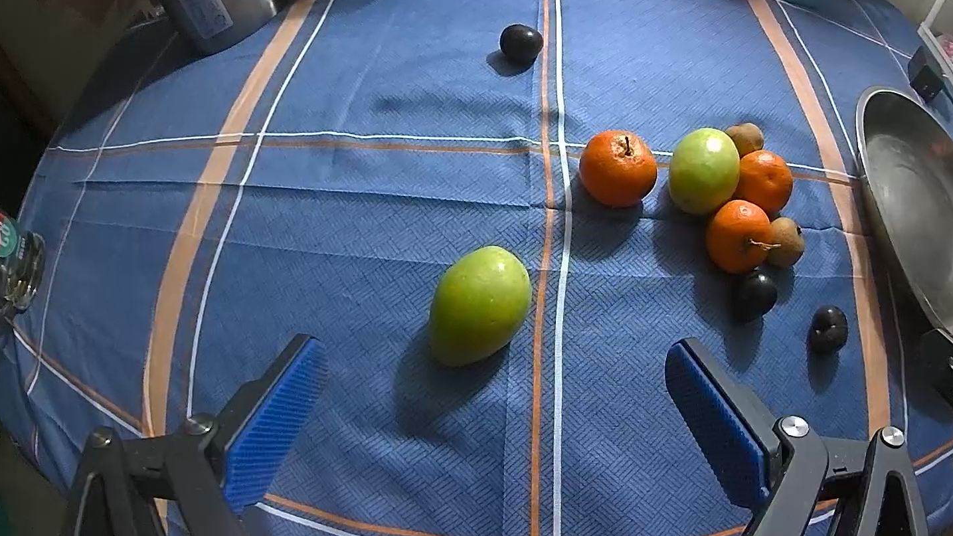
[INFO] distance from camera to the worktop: 10.0 inches
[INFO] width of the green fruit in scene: 1.5 inches
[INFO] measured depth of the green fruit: 6.2 inches
